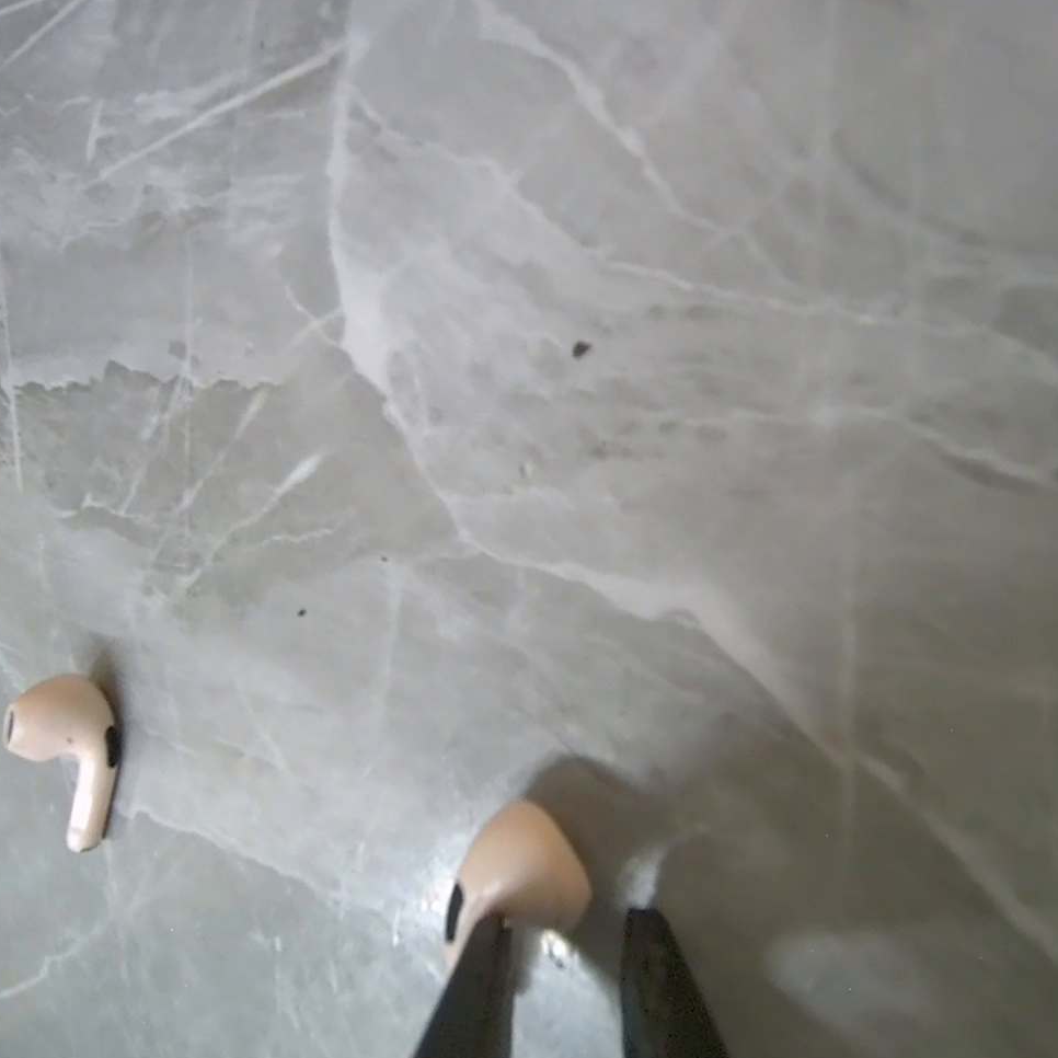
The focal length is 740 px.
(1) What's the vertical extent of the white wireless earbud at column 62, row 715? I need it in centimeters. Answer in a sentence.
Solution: I'd say 1.6 centimeters.
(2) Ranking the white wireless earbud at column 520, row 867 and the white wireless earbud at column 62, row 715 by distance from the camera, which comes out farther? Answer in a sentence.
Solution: It would be the white wireless earbud at column 62, row 715.
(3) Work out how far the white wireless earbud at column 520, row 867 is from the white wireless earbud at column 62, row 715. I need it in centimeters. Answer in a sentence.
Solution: It comes to 9.6 centimeters.
